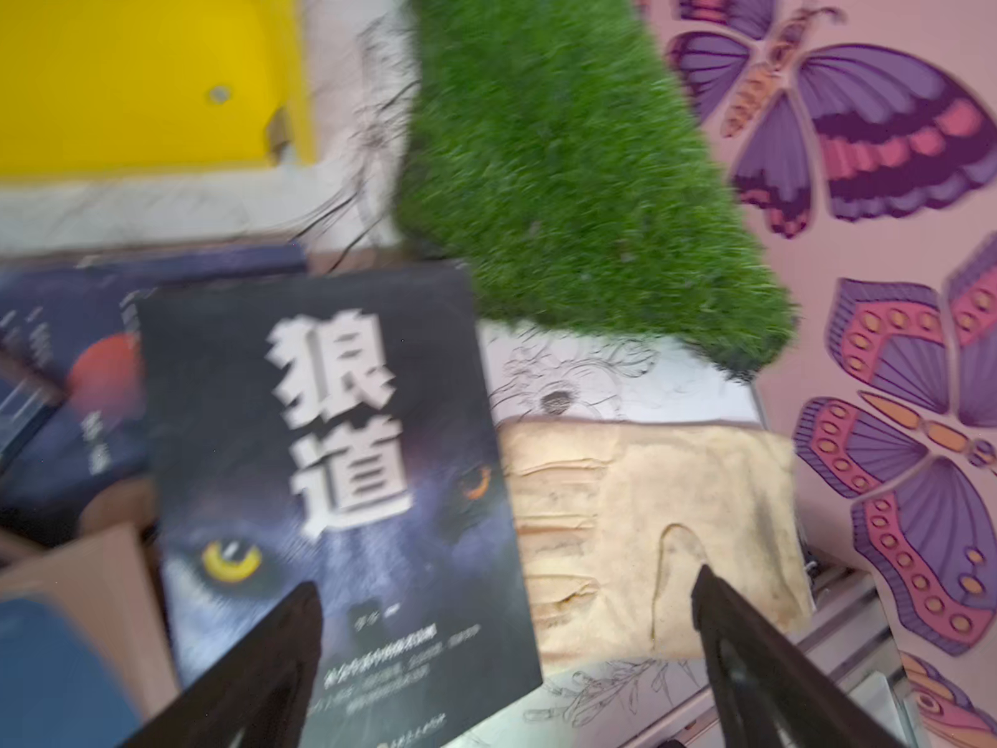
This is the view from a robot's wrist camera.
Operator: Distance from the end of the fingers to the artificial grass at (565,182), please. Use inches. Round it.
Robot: around 9 inches
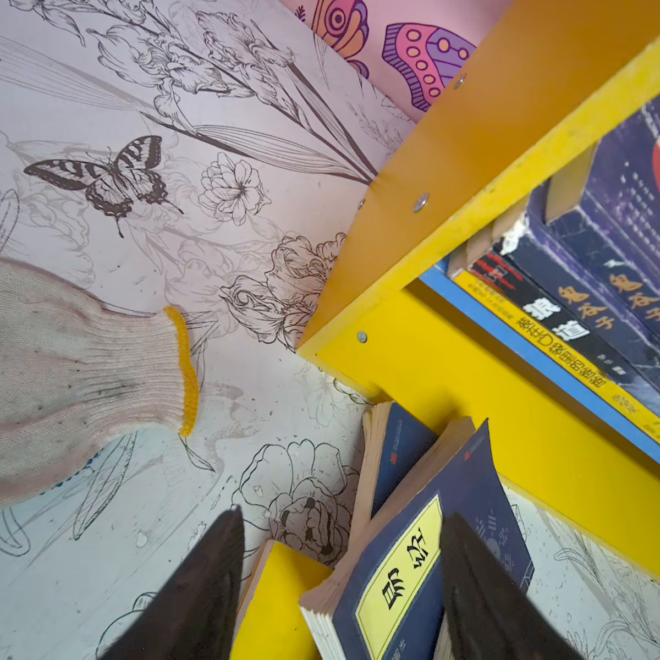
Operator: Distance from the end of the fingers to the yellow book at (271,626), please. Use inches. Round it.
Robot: around 6 inches
